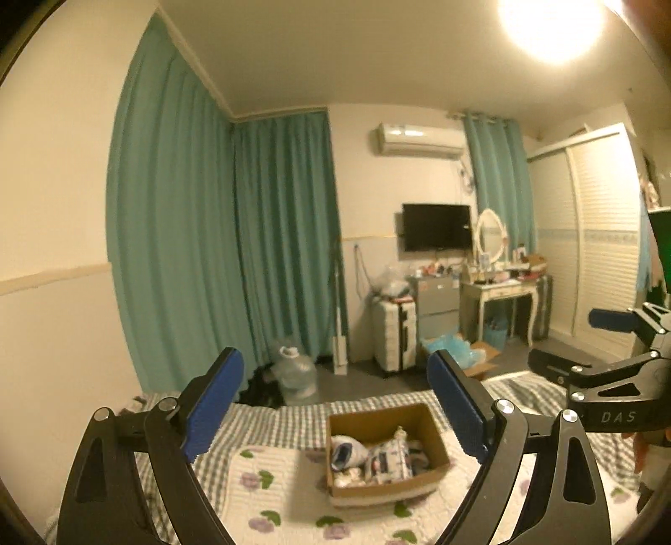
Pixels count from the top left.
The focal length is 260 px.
The actual distance between the surface at x=237, y=458 and the brown cardboard box seen at x=388, y=490 is close to 0.32 m.
A string stretched from the bed seen at x=272, y=494 to the surface at x=237, y=260 would measure 2.02 m.
Seen from the camera, the brown cardboard box seen at x=388, y=490 lies at a depth of 0.33 m.
